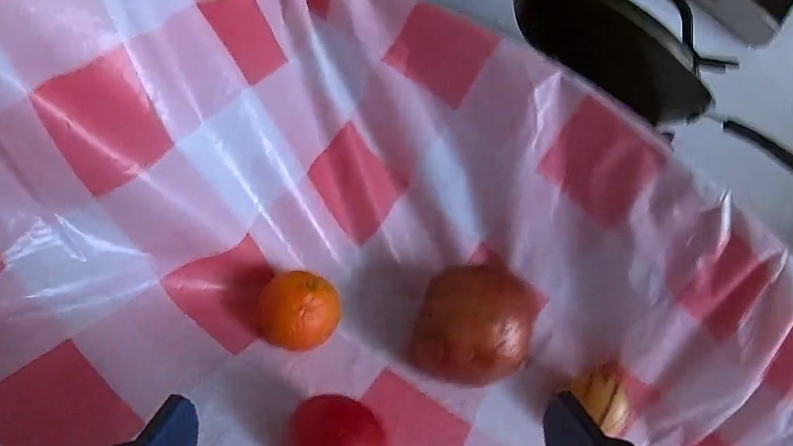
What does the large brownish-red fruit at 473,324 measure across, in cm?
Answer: 6.0 centimetres
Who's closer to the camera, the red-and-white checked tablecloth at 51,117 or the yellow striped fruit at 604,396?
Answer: The red-and-white checked tablecloth
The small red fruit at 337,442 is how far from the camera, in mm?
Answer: 148 millimetres
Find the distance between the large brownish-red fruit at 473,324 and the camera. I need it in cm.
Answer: 19.8 centimetres
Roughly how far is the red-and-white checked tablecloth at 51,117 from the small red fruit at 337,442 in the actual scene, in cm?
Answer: 17.0 centimetres
